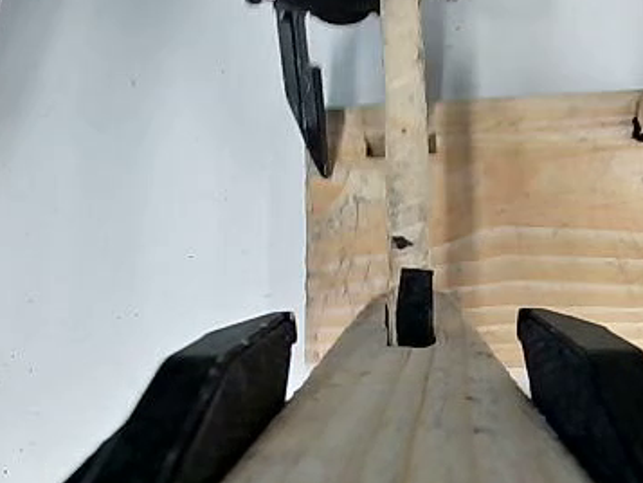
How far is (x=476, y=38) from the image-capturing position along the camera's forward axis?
1.053ft

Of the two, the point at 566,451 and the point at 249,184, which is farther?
the point at 249,184

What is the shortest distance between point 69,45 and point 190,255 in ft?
0.52

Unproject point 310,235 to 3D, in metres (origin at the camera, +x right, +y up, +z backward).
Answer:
(-0.005, 0.003, -0.283)

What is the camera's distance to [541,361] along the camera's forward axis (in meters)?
0.08

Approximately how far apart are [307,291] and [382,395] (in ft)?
0.62

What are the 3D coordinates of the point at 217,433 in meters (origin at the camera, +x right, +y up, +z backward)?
(-0.013, -0.024, -0.068)

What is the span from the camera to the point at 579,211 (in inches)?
10.21

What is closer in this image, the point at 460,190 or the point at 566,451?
the point at 566,451

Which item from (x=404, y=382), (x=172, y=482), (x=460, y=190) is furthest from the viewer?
(x=460, y=190)

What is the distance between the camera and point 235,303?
0.939 feet

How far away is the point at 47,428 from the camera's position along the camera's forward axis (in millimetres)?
279

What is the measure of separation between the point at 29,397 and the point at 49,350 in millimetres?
24

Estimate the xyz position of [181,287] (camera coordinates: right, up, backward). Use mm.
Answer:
(-72, -25, -295)

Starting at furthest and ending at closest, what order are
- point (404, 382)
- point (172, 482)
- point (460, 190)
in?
point (460, 190) → point (404, 382) → point (172, 482)

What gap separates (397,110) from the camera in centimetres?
13.2

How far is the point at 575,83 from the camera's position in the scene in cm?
29.8

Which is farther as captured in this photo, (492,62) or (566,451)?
(492,62)

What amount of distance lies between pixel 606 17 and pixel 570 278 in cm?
16.3

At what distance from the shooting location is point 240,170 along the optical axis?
31.5cm

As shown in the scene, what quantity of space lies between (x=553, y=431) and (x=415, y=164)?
0.237ft

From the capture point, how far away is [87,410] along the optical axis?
0.914 feet

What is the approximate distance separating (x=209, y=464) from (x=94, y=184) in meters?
0.29
